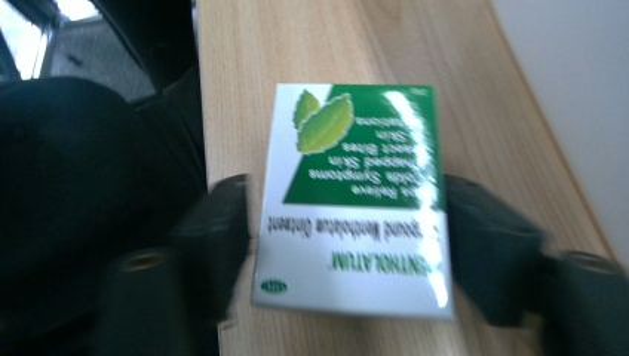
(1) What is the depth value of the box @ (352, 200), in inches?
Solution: 3.2in.
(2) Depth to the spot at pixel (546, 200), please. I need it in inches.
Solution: 4.8in.
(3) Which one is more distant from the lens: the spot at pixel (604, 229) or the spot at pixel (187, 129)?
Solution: The spot at pixel (187, 129).
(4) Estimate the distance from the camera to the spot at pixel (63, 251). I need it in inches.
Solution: 6.2in.
